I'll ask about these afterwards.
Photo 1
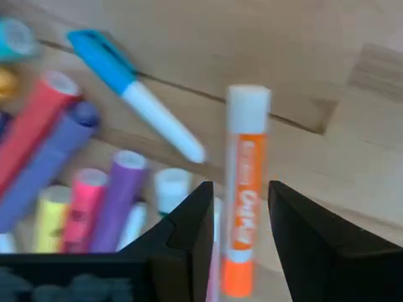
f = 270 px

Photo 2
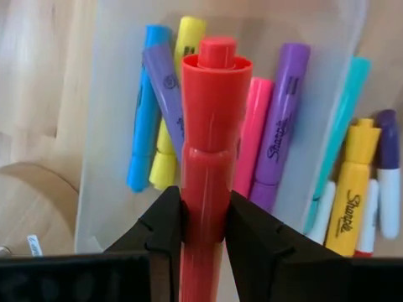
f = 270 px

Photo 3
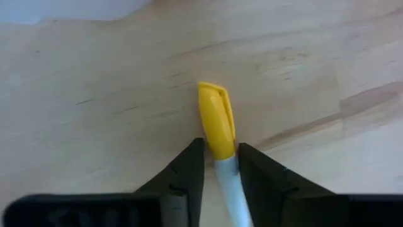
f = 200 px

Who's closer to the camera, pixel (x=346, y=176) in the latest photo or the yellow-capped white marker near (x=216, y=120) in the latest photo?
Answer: The yellow-capped white marker near (x=216, y=120) in the latest photo.
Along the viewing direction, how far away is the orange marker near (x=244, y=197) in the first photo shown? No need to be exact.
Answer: 5 inches.
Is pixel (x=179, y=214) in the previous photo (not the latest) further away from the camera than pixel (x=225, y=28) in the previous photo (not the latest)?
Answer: No.
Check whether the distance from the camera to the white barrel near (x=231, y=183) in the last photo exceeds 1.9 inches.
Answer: Yes.
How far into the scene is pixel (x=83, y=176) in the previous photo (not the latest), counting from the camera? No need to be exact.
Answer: 9 inches.
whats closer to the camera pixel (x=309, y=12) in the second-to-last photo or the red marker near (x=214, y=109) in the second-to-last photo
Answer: The red marker near (x=214, y=109) in the second-to-last photo.
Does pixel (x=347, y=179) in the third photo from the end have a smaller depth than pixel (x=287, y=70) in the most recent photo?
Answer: No.
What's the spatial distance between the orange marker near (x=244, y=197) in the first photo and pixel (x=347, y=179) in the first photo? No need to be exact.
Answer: 2 inches.
